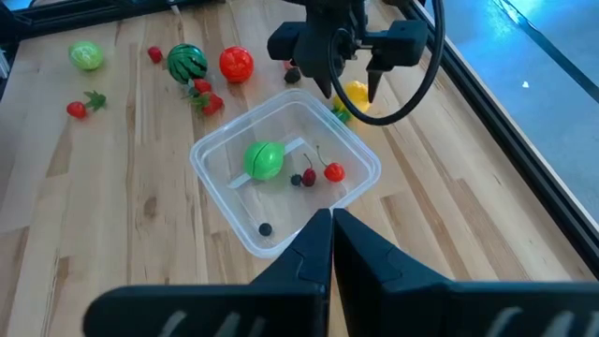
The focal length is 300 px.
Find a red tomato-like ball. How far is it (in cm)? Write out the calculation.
Pixel: (236, 62)
Edge pixels: (236, 46), (236, 81)
Size in pixels = 81 − 46 = 35 px
Physical size ≈ 5.5 cm
Depth = focal length × physical size / size in pixels = 300 × 5.5 / 35 = 47.1 cm
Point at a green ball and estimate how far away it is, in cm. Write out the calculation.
Pixel: (86, 56)
Edge pixels: (85, 41), (85, 69)
Size in pixels = 69 − 41 = 28 px
Physical size ≈ 4.7 cm
Depth = focal length × physical size / size in pixels = 300 × 4.7 / 28 = 50.4 cm
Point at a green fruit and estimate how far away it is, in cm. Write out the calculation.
Pixel: (265, 153)
Edge pixels: (243, 161), (283, 161)
Size in pixels = 283 − 243 = 40 px
Physical size ≈ 4.9 cm
Depth = focal length × physical size / size in pixels = 300 × 4.9 / 40 = 36.8 cm
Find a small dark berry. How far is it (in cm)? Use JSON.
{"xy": [265, 229], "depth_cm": 36.4}
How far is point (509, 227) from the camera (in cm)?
35.8
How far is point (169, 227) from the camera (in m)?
0.380
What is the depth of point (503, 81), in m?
1.659
